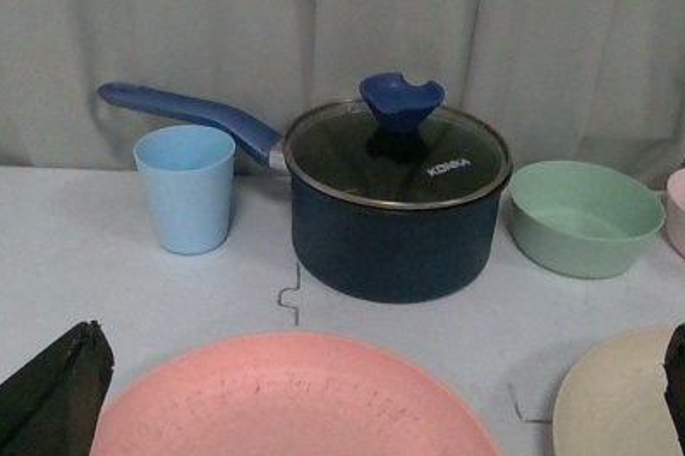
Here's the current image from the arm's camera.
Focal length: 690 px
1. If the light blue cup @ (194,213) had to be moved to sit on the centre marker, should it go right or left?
Right.
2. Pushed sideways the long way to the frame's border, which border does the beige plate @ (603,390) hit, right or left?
Left.
